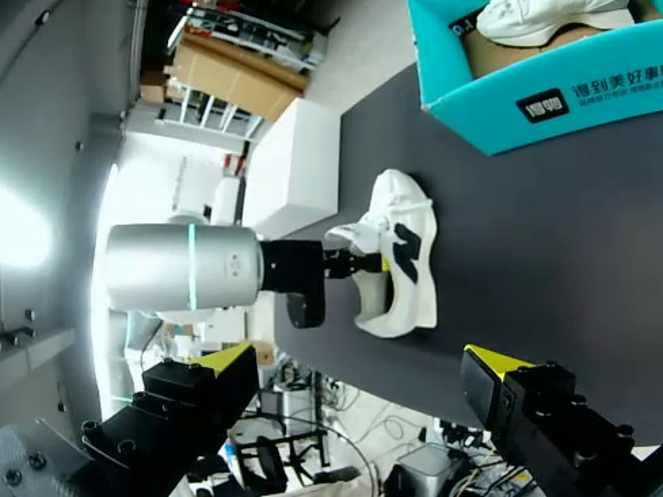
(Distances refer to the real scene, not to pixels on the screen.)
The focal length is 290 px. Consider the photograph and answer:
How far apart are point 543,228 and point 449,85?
0.752 feet

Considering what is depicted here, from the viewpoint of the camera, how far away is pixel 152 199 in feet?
13.410

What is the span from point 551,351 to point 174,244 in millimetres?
450

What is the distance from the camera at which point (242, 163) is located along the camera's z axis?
16.535 ft

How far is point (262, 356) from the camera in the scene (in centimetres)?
277.9

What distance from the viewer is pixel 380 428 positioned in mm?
1496

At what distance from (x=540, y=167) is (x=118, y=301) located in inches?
21.02

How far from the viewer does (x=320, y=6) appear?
11.329ft

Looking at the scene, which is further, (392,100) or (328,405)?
(328,405)

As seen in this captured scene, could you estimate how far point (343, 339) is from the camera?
0.630 m

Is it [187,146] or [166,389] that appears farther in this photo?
[187,146]

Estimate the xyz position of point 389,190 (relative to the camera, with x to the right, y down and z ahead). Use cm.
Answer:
(9.5, -9.6, 45.8)

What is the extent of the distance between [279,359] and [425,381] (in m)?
2.285

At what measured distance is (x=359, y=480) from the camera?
1.392 m

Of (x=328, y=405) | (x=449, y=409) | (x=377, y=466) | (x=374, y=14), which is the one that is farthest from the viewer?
(x=374, y=14)

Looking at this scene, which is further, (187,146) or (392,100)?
(187,146)

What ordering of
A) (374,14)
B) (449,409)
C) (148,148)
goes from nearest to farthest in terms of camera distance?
(449,409) → (374,14) → (148,148)

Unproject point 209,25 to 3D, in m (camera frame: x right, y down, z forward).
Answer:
(-1.482, -2.526, 2.317)

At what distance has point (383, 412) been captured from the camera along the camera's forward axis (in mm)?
1499

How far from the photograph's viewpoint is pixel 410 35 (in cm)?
167.0

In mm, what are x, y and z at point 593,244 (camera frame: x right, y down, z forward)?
(302, -5, 231)

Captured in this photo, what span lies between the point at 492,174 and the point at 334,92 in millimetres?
2607

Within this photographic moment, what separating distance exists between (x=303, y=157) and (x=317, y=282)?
1.352ft
